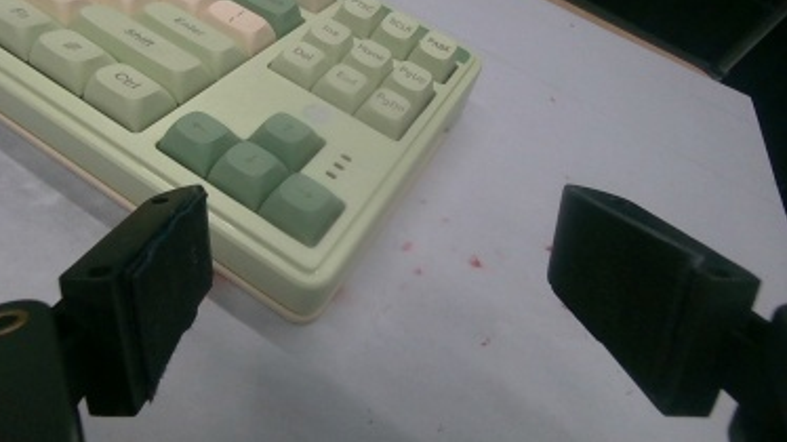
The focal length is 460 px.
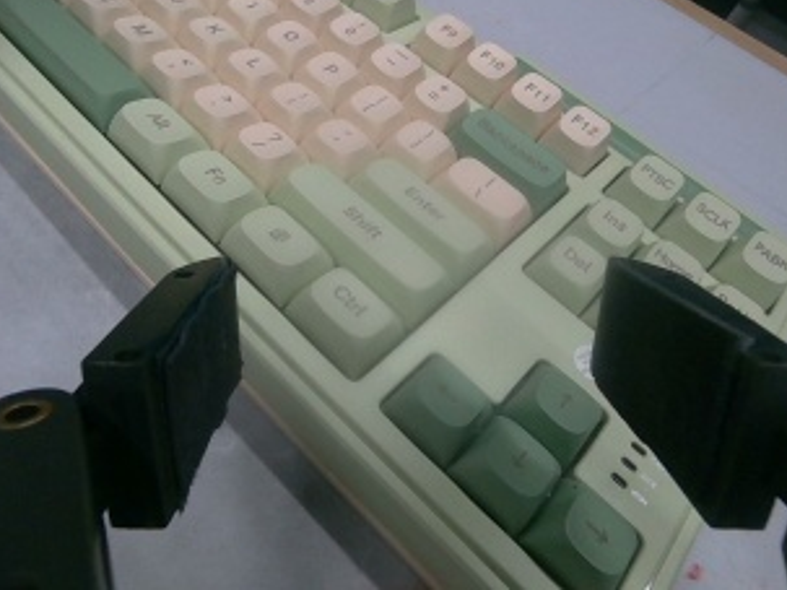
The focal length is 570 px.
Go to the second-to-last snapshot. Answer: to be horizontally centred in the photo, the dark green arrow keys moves right.
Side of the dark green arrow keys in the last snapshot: right.
